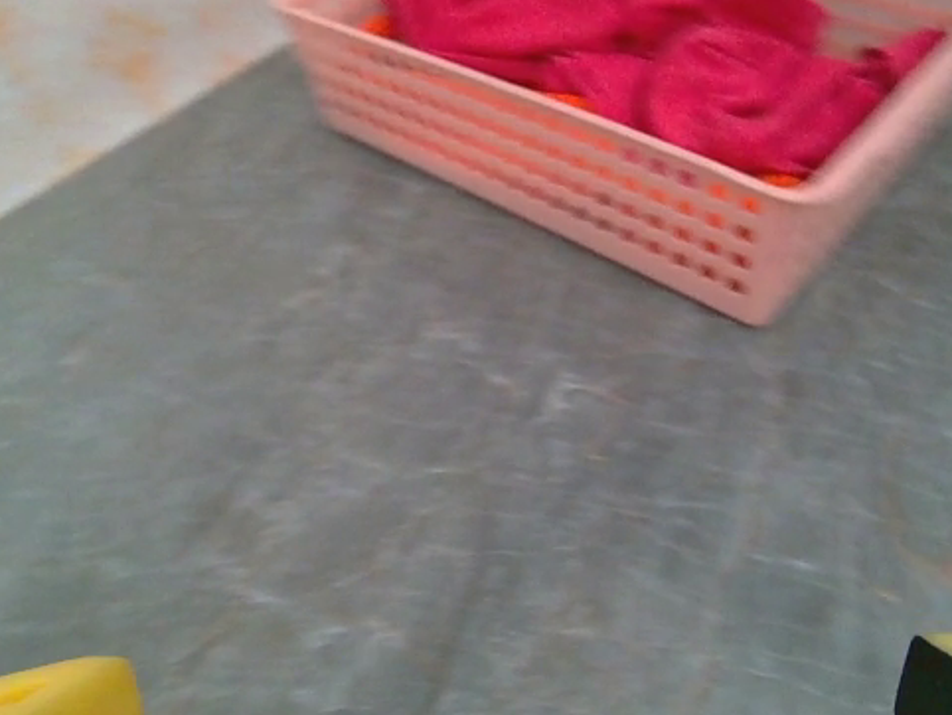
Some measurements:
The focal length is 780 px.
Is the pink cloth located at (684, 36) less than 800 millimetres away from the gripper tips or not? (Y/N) Y
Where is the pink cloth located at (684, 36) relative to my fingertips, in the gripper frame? 86 millimetres right, 62 millimetres up, 374 millimetres forward
